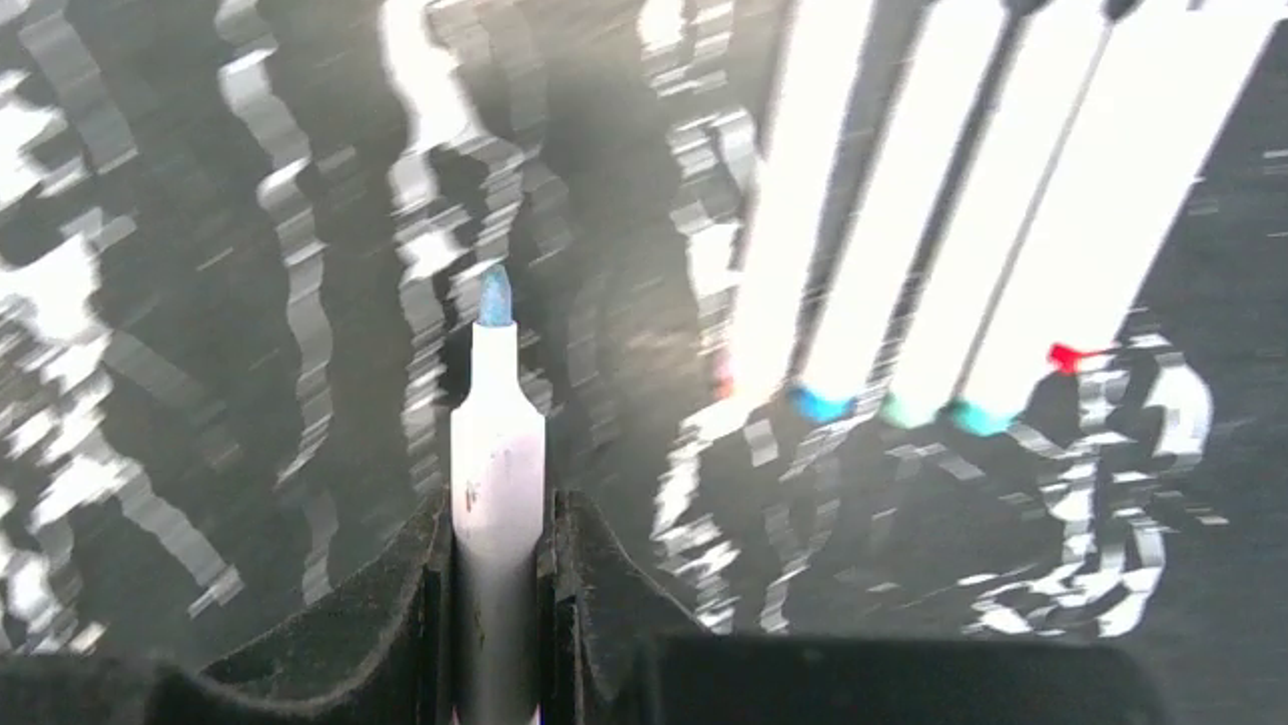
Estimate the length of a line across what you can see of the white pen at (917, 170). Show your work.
True size ≈ 1.6 cm
Edges: (878, 155), (942, 180)
Apparent size = √((942 − 878)² + (180 − 155)²) = 69 px
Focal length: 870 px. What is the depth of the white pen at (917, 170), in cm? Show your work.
Distance = focal length × true size ÷ apparent size = 870 × 1.6 ÷ 69 = 20.2 cm
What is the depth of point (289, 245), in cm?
20.0
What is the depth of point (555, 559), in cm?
11.2
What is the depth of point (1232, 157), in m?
0.197
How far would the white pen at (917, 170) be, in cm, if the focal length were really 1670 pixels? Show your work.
Distance = focal length × true size ÷ apparent size = 1670 × 1.6 ÷ 69 = 38.7 cm
